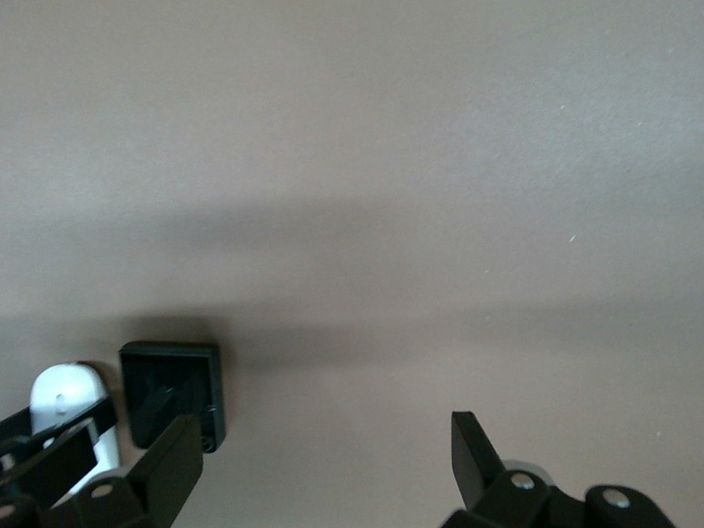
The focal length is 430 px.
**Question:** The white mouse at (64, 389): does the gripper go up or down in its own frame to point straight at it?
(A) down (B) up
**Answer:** A

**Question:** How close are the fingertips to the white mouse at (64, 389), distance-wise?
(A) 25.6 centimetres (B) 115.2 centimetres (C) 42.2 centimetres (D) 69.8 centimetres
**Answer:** A

